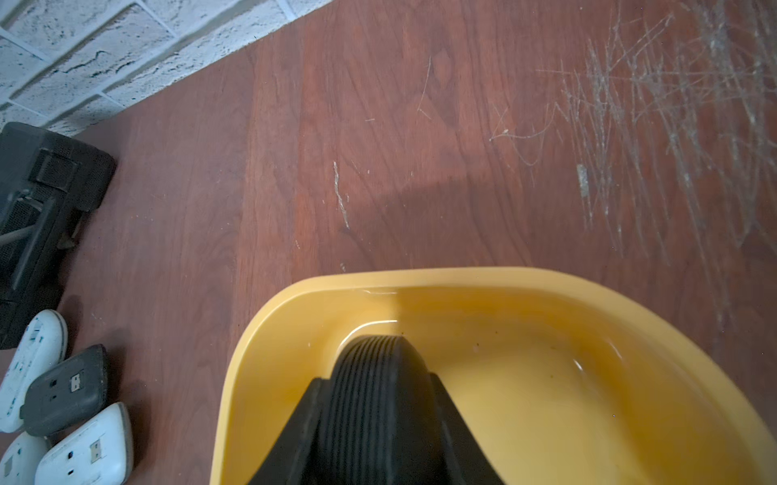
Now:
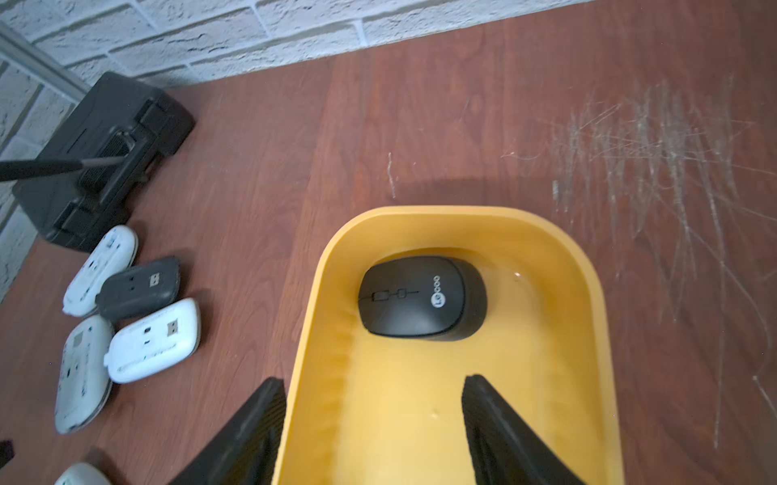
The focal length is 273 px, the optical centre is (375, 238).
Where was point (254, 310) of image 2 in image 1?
[194, 408]
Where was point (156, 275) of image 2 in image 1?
[76, 377]
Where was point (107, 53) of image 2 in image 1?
[10, 101]
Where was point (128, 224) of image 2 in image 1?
[57, 305]
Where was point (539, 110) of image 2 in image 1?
[537, 54]
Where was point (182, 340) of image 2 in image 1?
[107, 468]
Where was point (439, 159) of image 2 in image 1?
[401, 159]
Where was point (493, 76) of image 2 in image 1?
[461, 19]
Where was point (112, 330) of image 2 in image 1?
[49, 445]
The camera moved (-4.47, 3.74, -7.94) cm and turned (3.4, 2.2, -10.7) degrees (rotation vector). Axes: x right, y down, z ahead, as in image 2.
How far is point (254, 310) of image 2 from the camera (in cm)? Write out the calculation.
Same point in image 1: (194, 408)
Lens distortion: small, but non-square pixels can throw off triangulation
Estimated depth ≈ 27.4 cm
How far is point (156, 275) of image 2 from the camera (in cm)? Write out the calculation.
Same point in image 1: (76, 377)
Lens distortion: small
With the camera's turn undone = (76, 377) rotated by (-3.4, -2.2, 10.7) degrees = (19, 341)
Disparity in x = 19 − 156 = -137 px
Pixels from centre = 19 − 375 = -356 px
Depth = (focal length × move right − pixels from centre × move ahead) ÷ disparity = (273 × (-4.47) − (-356) × (-7.94)) ÷ (-137) = (-1220.31 − 2826.64) ÷ (-137) = -4046.95 ÷ (-137) = 29.5 cm
